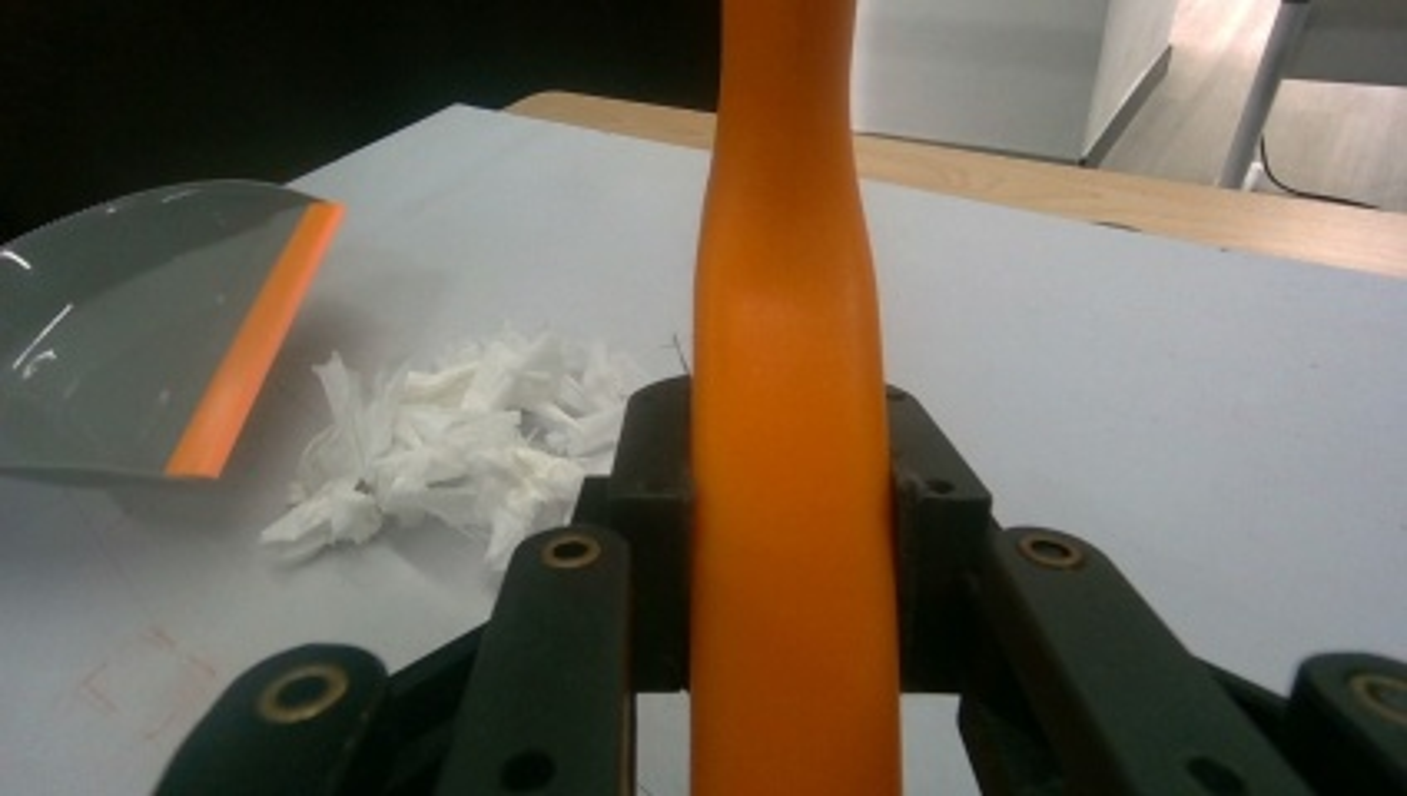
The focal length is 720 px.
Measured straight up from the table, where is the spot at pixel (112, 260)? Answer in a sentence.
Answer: The spot at pixel (112, 260) is 6.1 cm above the table.
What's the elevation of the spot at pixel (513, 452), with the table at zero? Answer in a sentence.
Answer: Measured up from the table, the spot at pixel (513, 452) is at 2.7 cm.
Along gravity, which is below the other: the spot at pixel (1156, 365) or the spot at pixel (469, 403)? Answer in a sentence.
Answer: The one that's lower is the spot at pixel (1156, 365).
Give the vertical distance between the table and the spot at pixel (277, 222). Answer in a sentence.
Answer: The spot at pixel (277, 222) is 5.9 cm above the table.
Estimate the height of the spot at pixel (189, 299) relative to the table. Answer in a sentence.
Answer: Measured up from the table, the spot at pixel (189, 299) is at 4.8 cm.
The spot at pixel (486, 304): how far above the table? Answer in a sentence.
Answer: Relative to the table, the height of the spot at pixel (486, 304) is 0.0 cm.
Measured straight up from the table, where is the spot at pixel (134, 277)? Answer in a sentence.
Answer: Relative to the table, the height of the spot at pixel (134, 277) is 5.4 cm.
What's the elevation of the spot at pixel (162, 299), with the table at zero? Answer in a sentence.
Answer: The spot at pixel (162, 299) is 4.8 cm above the table.
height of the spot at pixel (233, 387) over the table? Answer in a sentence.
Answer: Relative to the table, the height of the spot at pixel (233, 387) is 4.6 cm.
